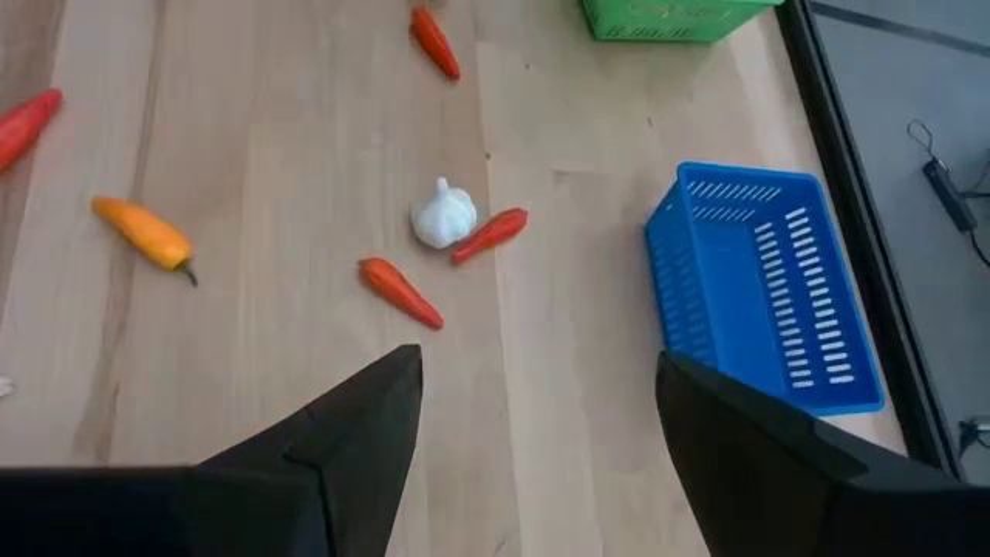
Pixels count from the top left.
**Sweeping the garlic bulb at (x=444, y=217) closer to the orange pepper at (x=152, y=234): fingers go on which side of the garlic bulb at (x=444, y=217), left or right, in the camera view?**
Right.

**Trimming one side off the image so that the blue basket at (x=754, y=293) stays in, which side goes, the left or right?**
Left.

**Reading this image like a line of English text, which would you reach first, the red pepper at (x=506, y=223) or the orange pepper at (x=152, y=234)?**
The orange pepper.

